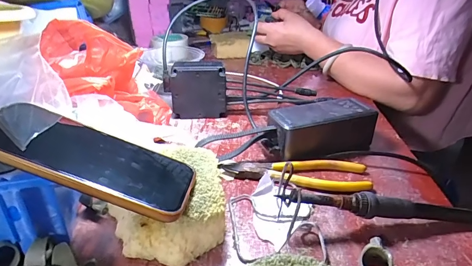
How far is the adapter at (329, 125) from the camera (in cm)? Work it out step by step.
Edges: (276, 135), (377, 119)
Actual size across the view ~ 12.6 cm
Apparent size = sqrt((377 - 276)**2 + (135 - 119)**2) = 102 px
Focal length ~ 320 px
Distance = focal length * actual size / apparent size = 320 * 12.6 / 102 = 39.5 cm
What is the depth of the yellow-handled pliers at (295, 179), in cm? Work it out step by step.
Edges: (219, 168), (369, 181)
Actual size across the view ~ 16.6 cm
Apparent size = sqrt((369 - 219)**2 + (181 - 168)**2) = 151 px
Distance = focal length * actual size / apparent size = 320 * 16.6 / 151 = 35.2 cm
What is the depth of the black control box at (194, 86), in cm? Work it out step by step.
Edges: (198, 61), (198, 119)
Actual size across the view ~ 8.5 cm
Apparent size = 119 - 61 = 58 px
Distance = focal length * actual size / apparent size = 320 * 8.5 / 58 = 46.9 cm
